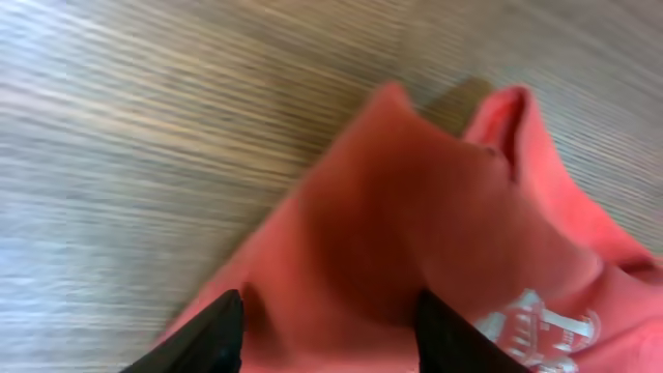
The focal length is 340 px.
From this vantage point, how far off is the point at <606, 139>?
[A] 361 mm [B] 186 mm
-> B
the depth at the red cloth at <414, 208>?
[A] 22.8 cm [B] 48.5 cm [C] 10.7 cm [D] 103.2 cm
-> C
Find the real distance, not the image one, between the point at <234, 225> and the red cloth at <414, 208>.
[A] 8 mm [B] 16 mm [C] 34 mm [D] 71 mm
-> D
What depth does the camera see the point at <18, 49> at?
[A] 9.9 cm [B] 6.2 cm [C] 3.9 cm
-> A
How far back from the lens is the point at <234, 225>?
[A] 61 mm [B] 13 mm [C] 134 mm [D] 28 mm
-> C
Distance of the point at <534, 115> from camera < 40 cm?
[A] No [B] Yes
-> B
